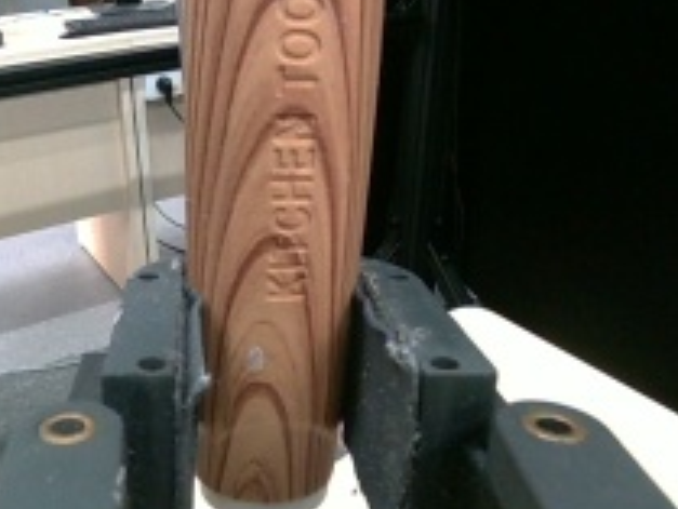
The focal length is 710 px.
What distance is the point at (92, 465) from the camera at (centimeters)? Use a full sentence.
The distance between the camera and the point at (92, 465) comes out to 6.3 centimetres.
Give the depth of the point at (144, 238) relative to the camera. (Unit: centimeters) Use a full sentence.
The image puts the point at (144, 238) at a depth of 185.4 centimetres.
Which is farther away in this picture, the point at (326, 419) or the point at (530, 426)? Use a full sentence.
Of the pair the point at (326, 419) and the point at (530, 426), the one farther out is the point at (326, 419).
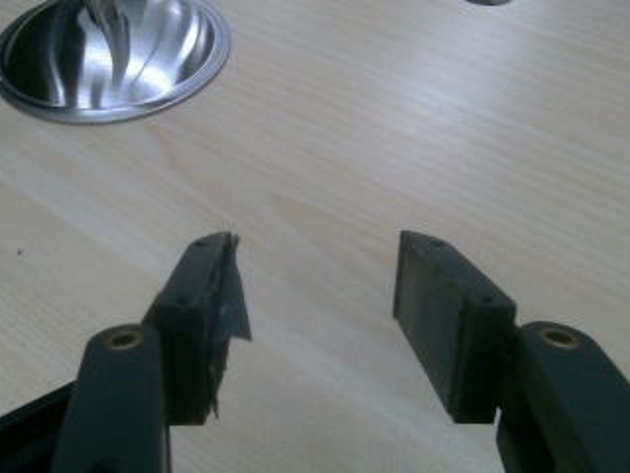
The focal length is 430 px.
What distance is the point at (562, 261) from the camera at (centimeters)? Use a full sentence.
The distance between the camera and the point at (562, 261) comes out to 20.2 centimetres.
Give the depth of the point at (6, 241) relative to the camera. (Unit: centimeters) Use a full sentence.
The image puts the point at (6, 241) at a depth of 17.7 centimetres.
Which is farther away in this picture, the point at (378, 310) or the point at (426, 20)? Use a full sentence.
Of the pair the point at (378, 310) and the point at (426, 20), the one farther out is the point at (426, 20).
